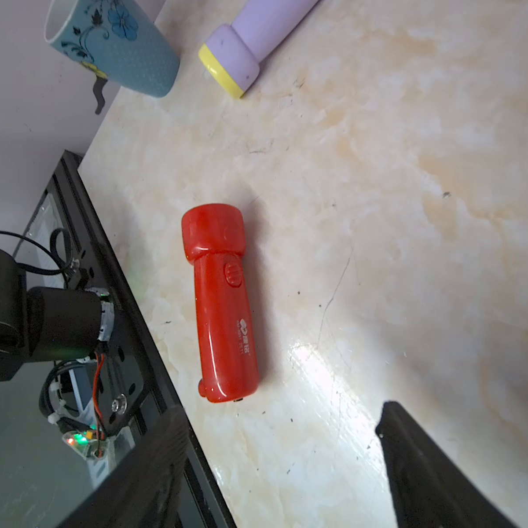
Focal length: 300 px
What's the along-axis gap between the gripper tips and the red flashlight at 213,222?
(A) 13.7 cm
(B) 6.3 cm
A
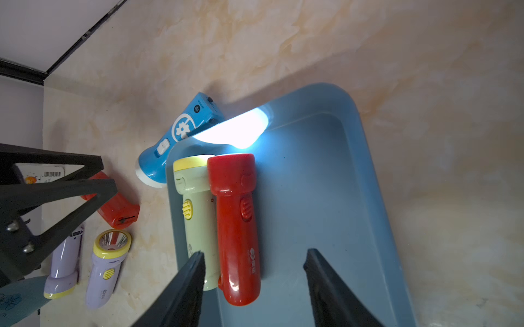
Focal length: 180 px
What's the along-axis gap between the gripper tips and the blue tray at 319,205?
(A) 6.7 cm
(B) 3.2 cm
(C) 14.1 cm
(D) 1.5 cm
A
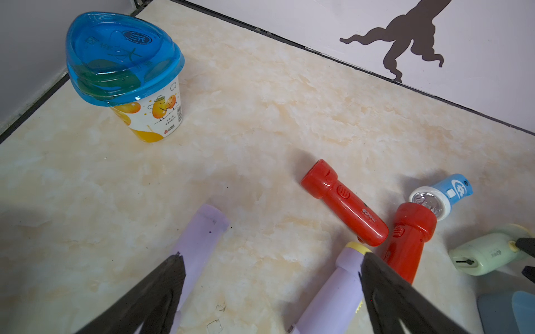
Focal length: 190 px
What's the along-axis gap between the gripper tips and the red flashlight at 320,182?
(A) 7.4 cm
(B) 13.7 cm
B
